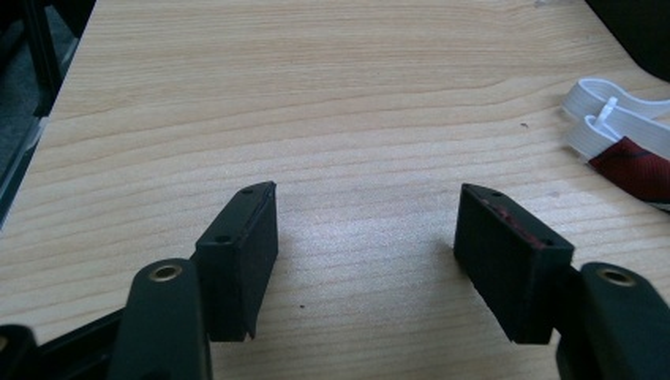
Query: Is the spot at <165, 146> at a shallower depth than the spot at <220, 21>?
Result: yes
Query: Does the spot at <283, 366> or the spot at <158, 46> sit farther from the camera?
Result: spot at <158, 46>
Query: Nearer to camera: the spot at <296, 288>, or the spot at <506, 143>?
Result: spot at <296, 288>
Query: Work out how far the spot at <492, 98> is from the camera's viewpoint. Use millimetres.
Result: 141
